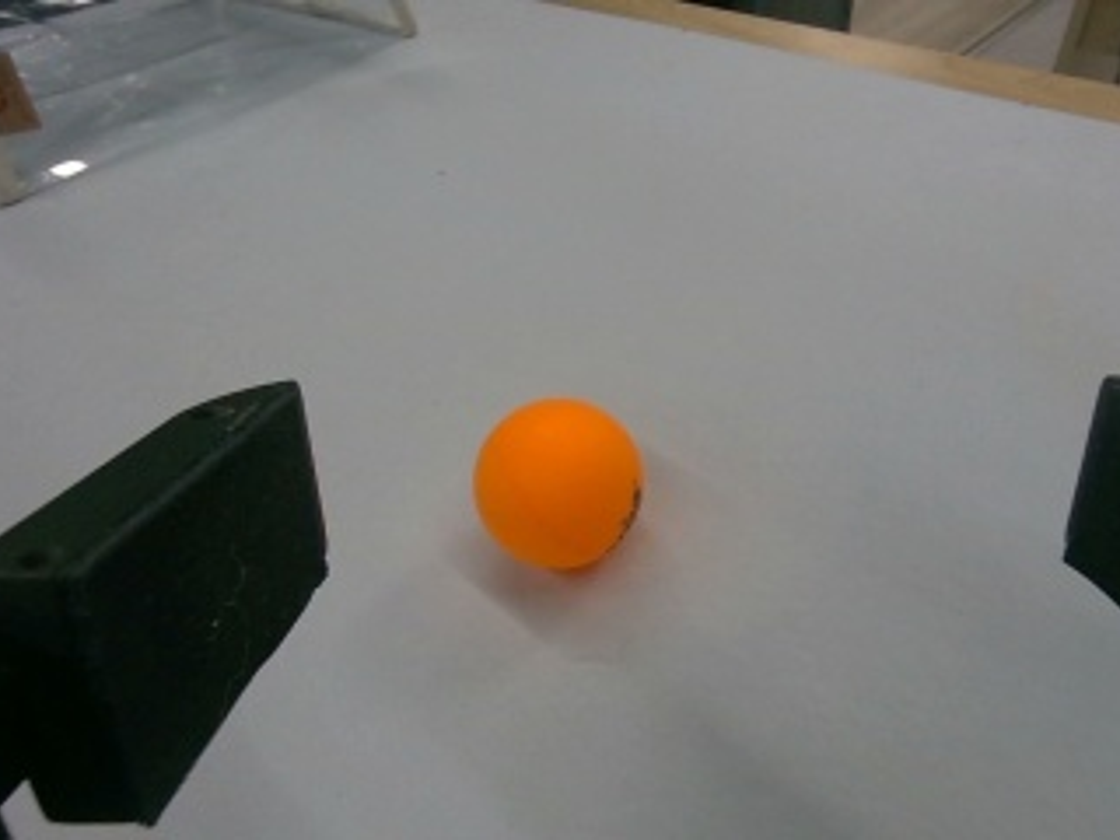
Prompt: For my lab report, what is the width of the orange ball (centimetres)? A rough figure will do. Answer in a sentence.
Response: To grasp the orange ball, the gripper must open about 4cm.

